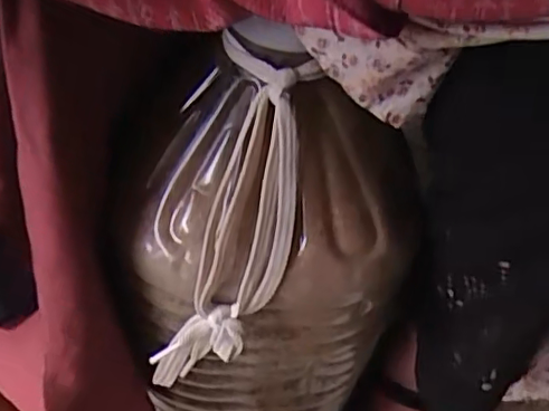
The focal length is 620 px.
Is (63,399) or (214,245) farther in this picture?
(63,399)

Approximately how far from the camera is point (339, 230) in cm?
33.1

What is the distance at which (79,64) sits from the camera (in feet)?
0.979

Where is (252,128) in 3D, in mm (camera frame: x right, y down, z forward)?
(-11, -38, 311)

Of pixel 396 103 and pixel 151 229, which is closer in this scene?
pixel 396 103

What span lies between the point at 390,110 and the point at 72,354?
21.3 cm

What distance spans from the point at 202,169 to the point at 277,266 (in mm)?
65

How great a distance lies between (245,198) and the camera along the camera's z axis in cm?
31.6

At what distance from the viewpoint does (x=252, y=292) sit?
1.065ft

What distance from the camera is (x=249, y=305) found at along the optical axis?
0.328m

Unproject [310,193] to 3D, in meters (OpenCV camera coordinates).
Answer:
(0.019, -0.006, 0.324)

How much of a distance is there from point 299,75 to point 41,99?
0.122 metres

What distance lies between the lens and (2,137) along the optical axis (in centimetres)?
31.4

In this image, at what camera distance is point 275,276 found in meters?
0.324

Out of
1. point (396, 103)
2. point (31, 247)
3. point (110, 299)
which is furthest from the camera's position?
point (110, 299)

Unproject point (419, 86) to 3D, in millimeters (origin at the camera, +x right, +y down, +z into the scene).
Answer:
(69, -56, 293)

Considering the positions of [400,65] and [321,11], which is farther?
[400,65]

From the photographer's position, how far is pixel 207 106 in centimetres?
32.9

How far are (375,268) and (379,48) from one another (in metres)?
0.128

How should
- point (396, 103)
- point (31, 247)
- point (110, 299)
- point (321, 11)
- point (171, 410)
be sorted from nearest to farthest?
1. point (321, 11)
2. point (396, 103)
3. point (31, 247)
4. point (110, 299)
5. point (171, 410)

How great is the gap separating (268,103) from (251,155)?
0.028 meters

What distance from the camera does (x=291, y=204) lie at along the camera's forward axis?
319mm

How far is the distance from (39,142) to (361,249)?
0.564 ft
